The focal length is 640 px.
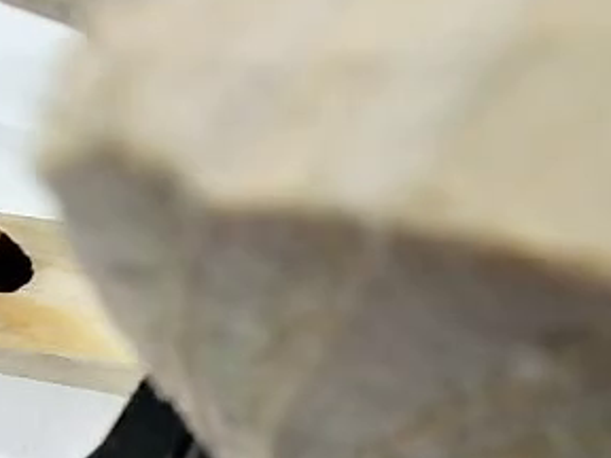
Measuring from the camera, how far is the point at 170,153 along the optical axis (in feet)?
0.15

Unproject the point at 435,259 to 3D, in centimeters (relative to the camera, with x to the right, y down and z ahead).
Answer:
(0.8, 0.2, 3.9)

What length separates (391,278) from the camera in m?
0.04

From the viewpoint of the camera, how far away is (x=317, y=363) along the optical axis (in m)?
0.05

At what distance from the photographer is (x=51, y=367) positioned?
18.2 centimetres

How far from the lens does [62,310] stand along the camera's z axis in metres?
0.18

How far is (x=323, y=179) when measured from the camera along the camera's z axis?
0.136 feet

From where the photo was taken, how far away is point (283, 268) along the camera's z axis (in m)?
0.04

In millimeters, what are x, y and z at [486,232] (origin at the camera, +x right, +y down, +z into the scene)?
(11, 0, 39)

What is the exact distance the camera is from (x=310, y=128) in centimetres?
4.4

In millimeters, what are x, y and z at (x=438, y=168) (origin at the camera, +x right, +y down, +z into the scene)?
(8, -4, 40)

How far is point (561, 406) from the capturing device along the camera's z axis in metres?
0.04
